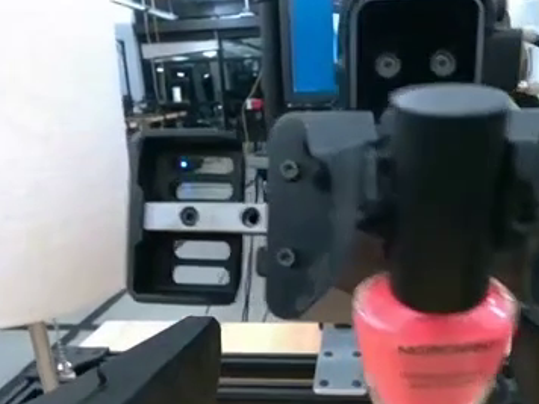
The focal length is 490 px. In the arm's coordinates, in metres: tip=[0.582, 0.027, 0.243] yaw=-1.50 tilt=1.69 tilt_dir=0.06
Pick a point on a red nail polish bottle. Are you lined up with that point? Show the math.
Red nail polish bottle: pixel (438, 347)
Spot straight below the gripper: (364, 325)
Error right in the picture ≈ 0.009 m
Error up in the picture ≈ -0.028 m
Picture right, in the arm's axes = (cos(yaw), sin(yaw)) = (cos(-1.50), sin(-1.50)) = (0.071, -0.997)
Picture up, in the arm's axes = (-sin(yaw), cos(yaw)) = (0.997, 0.071)
Move = error right × picture right + error up × picture up = 0.009 × (0.071, -0.997) + (-0.028) × (0.997, 0.071) = (-0.027, -0.011) m
New position = tip + move = (0.582, 0.027) + (-0.027, -0.011) = (0.555, 0.016) m
Length of the move = √((-0.027)² + (-0.011)²) = 0.029 m
Lined up (within 0.02 m)? 0.029 ≥ 0.02, so no
